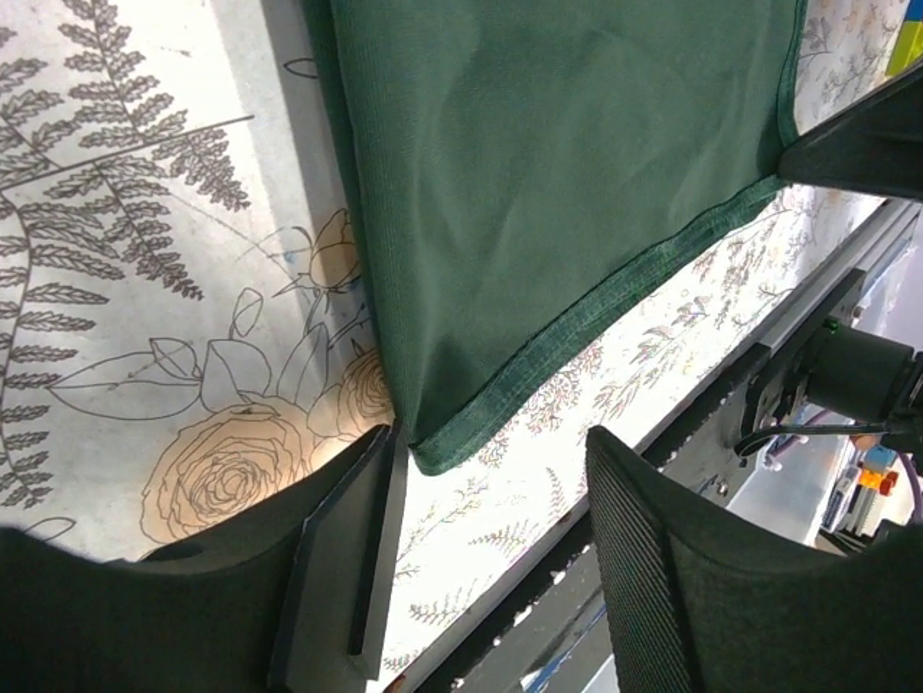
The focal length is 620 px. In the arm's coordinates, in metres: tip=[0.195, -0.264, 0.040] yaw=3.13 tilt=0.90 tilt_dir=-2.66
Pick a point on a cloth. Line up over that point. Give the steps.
Cloth: at (563, 133)
Spot straight below the gripper: (422, 394)
Gap right in the picture ≈ 0.056 m
Gap up in the picture ≈ 0.060 m
Picture right, in the arm's axes = (cos(yaw), sin(yaw)) = (cos(3.13), sin(3.13)) = (-1.000, 0.012)
Picture up, in the arm's axes = (-sin(yaw), cos(yaw)) = (-0.012, -1.000)
Move = gap right * picture right + gap up * picture up = 0.056 * (-1.000, 0.012) + 0.060 * (-0.012, -1.000) = (-0.057, -0.059) m
New position = tip + move = (0.195, -0.264) + (-0.057, -0.059) = (0.138, -0.323) m
Distance to move = sqrt((-0.057)^2 + (-0.059)^2) = 0.082 m
Lined up already (within 0.02 m)? 0.082 >= 0.02, so no
